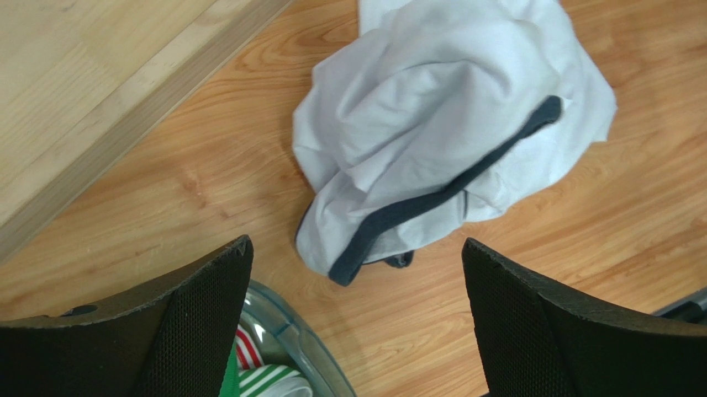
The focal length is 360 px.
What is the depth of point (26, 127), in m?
0.272
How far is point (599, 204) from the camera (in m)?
0.373
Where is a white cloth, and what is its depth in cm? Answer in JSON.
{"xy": [428, 91], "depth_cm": 20.0}
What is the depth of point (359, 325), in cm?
33.3
